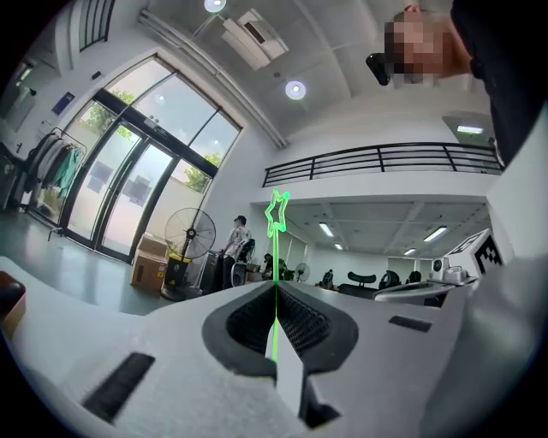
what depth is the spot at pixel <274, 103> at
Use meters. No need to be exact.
3.78
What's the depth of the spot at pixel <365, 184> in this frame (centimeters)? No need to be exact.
200
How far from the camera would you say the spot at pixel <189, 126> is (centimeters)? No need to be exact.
244
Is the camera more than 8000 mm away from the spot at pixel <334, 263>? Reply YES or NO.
NO
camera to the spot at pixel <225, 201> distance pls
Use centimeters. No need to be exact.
313
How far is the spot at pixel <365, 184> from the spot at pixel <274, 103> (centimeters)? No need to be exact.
426
